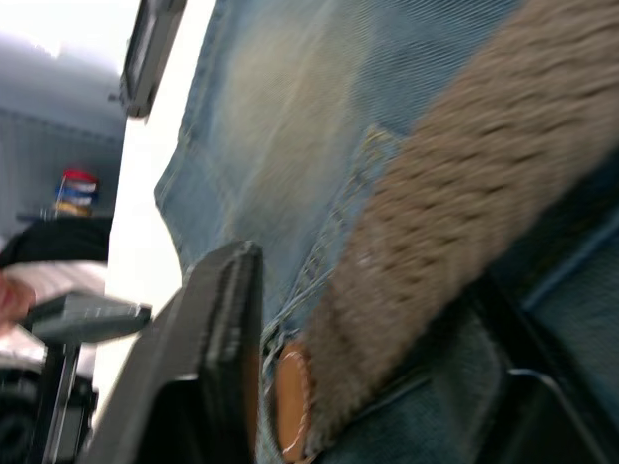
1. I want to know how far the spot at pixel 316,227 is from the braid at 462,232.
88 millimeters
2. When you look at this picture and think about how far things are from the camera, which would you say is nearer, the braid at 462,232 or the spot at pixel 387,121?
the braid at 462,232
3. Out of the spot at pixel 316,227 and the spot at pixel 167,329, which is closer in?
the spot at pixel 167,329
